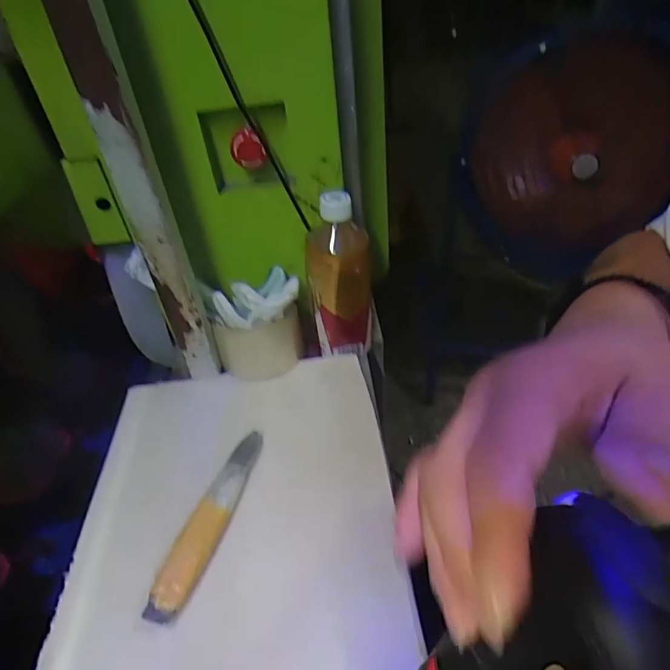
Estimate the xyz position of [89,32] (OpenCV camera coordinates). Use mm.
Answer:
(-163, -201, 322)

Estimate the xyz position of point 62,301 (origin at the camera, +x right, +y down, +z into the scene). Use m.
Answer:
(-0.349, -0.042, 0.619)

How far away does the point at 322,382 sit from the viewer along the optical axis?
52.5 centimetres

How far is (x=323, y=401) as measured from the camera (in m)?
0.509

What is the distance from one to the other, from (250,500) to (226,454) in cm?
7.0

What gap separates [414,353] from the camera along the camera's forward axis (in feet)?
6.868

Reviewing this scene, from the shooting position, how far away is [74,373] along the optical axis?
561 millimetres

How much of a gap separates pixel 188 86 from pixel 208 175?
82mm

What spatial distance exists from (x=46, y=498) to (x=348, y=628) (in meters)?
0.331

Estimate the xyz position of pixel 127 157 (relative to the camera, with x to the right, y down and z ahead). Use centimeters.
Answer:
(-16.0, -13.7, 37.3)

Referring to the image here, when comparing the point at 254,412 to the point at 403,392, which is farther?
the point at 403,392

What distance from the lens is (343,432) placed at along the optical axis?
473 millimetres

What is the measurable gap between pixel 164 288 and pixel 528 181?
1330 mm

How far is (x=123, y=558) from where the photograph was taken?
0.378 m

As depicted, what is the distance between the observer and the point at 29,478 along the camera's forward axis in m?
0.474

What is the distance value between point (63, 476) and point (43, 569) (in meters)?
0.085

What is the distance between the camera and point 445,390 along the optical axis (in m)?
1.731

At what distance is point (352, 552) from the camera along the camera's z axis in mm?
370

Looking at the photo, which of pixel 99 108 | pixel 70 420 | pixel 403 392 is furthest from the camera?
pixel 403 392

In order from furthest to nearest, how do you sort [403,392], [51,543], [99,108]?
1. [403,392]
2. [51,543]
3. [99,108]

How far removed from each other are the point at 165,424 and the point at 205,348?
0.086 m

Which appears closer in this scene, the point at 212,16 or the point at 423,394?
the point at 212,16

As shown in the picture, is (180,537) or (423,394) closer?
(180,537)
